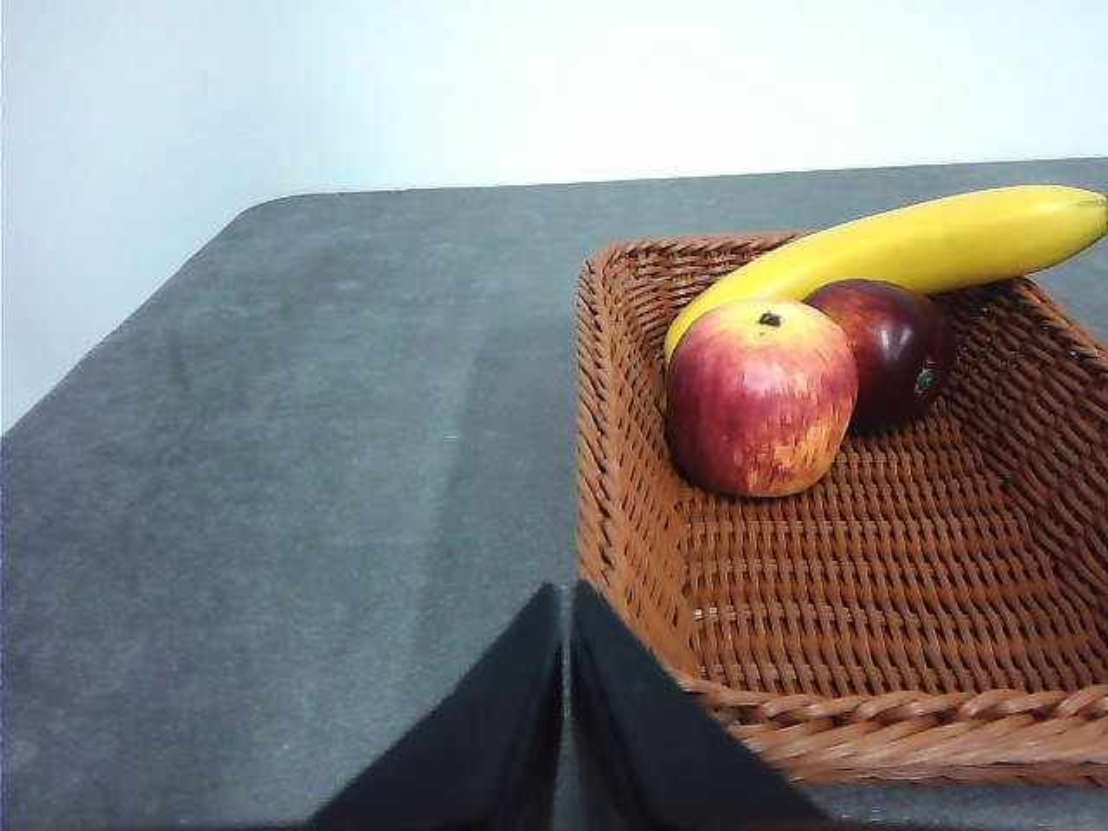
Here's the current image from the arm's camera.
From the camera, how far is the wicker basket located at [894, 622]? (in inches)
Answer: about 10.1 in
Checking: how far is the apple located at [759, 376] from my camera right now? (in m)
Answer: about 0.272 m
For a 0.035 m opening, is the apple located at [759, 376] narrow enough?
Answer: no
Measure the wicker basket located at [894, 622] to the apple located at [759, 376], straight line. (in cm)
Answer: about 9.1 cm
